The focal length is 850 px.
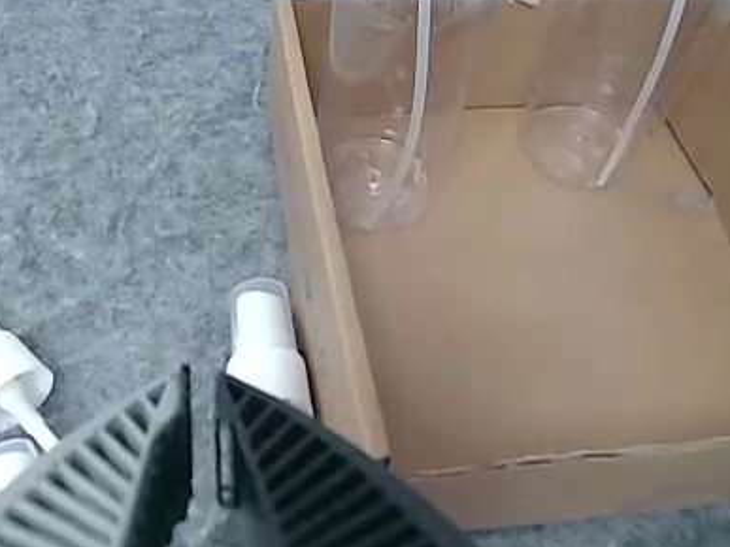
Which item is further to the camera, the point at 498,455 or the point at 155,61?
the point at 155,61

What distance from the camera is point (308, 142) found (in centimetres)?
26.0

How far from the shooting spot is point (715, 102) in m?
0.340

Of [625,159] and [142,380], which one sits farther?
[625,159]

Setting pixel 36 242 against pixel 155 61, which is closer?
pixel 36 242

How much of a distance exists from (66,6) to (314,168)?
6.98 inches

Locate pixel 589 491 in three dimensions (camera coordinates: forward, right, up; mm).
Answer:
(232, 59, -57)

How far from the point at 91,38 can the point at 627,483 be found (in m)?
0.267

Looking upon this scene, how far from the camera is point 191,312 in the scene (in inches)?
10.87

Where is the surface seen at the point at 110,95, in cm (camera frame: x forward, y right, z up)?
(33.1, -10.1, 7.1)

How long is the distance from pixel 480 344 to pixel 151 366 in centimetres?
10.9

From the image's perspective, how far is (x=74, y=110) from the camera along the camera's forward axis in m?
0.323

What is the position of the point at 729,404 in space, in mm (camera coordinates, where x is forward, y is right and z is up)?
(288, 117, -42)

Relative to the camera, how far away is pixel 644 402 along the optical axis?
0.933 ft

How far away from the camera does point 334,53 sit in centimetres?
27.4

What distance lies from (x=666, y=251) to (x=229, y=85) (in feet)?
0.589

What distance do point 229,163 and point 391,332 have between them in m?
0.091

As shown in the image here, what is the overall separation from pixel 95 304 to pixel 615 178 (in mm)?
201

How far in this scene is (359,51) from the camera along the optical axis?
0.265 m

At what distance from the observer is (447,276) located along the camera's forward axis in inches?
11.97

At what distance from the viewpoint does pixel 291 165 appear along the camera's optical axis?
0.915ft
